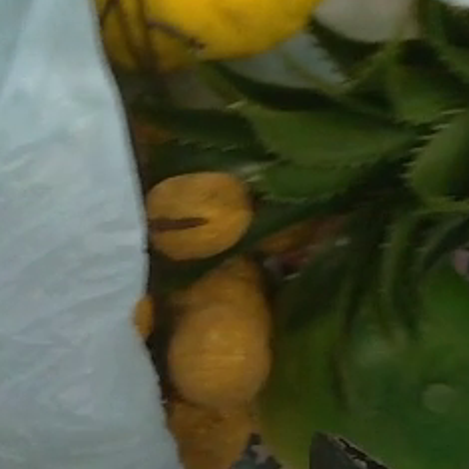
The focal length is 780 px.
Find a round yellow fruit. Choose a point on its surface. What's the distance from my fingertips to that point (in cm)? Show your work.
Where the fingertips would meet: pixel (105, 452), depth ≈ 14.8 cm
Round yellow fruit: pixel (200, 212), depth ≈ 16.5 cm
Ahead = object depth - fingertip depth = 16.5 - 14.8 = 1.7 cm
Right of the fingertips ≈ 1.9 cm
Down from the fingertips ≈ -4.8 cm
Total distance = sqrt(ahead^2 + right^2 + down^2) = sqrt(1.7^2 + 1.9^2 + (-4.8)^2) = 5.4 cm
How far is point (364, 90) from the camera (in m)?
0.168
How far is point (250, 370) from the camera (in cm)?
17.4
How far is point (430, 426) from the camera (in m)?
0.201
